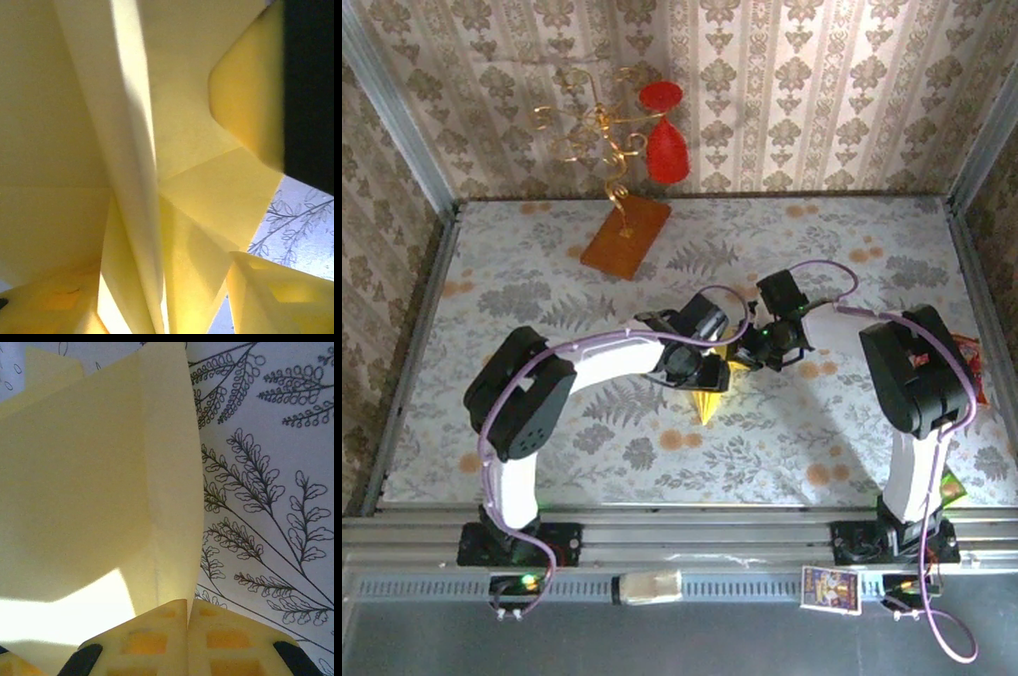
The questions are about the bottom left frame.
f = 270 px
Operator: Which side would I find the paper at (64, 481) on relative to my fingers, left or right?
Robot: left
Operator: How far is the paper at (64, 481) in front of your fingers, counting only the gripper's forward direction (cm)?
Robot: 2.5
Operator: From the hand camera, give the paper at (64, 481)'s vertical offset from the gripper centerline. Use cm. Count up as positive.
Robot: 3.9
